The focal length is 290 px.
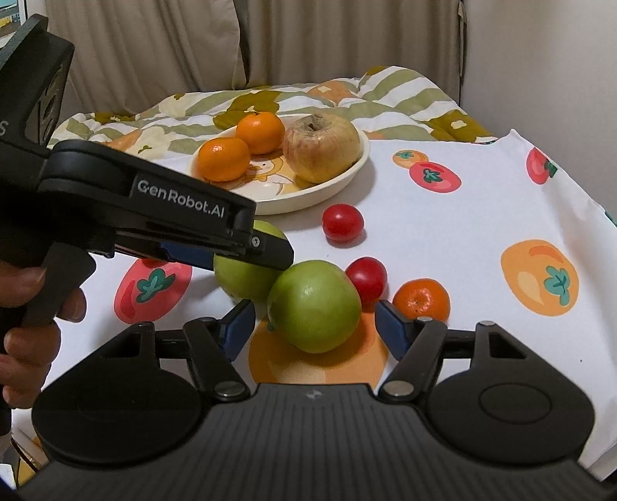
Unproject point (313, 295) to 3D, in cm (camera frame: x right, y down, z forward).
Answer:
(0.1, 2.9, 14.4)

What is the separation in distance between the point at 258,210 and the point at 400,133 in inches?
23.52

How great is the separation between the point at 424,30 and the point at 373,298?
4.547ft

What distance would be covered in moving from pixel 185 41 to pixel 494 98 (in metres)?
1.361

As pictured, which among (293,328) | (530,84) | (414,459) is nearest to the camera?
(414,459)

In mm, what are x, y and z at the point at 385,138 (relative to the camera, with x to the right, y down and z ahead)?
(189, -258, 700)

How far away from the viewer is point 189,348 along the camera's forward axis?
7.6 centimetres

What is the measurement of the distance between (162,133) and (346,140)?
91.5 cm

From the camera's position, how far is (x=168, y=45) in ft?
3.329

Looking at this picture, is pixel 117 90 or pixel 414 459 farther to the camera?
pixel 117 90

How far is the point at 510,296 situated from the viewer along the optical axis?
0.177m

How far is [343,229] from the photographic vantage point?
22.1cm

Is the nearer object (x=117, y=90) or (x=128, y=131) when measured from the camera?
(x=128, y=131)

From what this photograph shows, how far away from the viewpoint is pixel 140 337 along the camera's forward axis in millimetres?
75

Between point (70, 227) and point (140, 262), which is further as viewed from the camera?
point (140, 262)

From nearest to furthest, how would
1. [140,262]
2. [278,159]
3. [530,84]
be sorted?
[140,262], [278,159], [530,84]

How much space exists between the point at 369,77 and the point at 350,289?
1133mm

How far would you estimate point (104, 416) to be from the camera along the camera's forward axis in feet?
0.125

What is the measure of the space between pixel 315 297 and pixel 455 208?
0.606 feet

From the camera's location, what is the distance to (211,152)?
0.276 meters

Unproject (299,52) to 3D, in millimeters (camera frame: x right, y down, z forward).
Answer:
(-61, -851, 1121)

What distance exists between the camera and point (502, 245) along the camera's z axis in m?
0.213

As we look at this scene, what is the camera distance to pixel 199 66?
3.529ft
